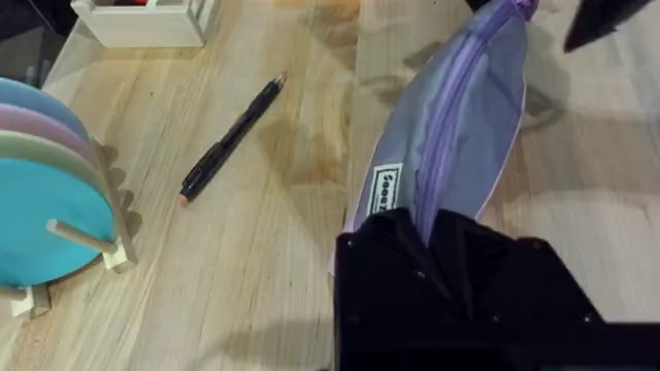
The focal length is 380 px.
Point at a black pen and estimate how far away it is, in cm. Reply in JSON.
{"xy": [209, 164], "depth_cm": 30.8}
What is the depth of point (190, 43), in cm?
37.6
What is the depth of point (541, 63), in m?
0.328
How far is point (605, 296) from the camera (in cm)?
24.1
